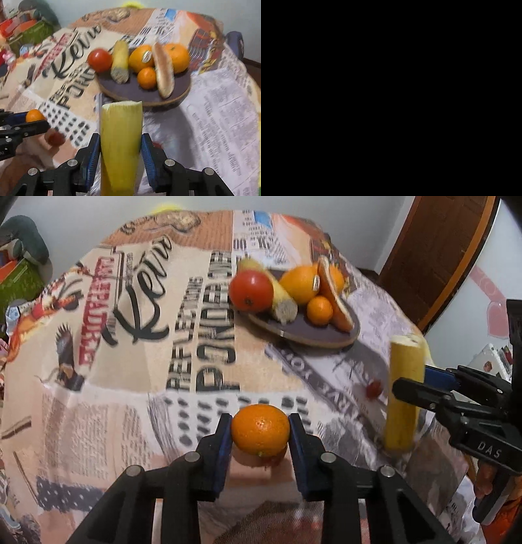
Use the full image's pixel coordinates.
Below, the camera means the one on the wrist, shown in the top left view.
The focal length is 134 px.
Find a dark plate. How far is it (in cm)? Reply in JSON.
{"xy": [180, 89], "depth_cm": 21.8}
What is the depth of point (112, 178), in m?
0.106
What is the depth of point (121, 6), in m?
1.064
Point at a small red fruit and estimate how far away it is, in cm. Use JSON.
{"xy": [56, 138], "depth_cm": 19.2}
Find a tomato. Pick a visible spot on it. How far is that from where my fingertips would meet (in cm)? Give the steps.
Where the fingertips would meet: at (120, 141), depth ≈ 12.9 cm
Tomato: at (99, 60), depth ≈ 22.9 cm
Ahead = object depth - fingertip depth = 22.9 - 12.9 = 10.0 cm
Right of the fingertips ≈ -3.6 cm
Down from the fingertips ≈ -11.6 cm
Total distance = √(ahead² + right² + down²) = √(10.0² + (-3.6)² + (-11.6)²) = 15.7 cm
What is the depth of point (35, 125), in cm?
14.5
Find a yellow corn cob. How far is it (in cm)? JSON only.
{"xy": [121, 145], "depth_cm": 10.5}
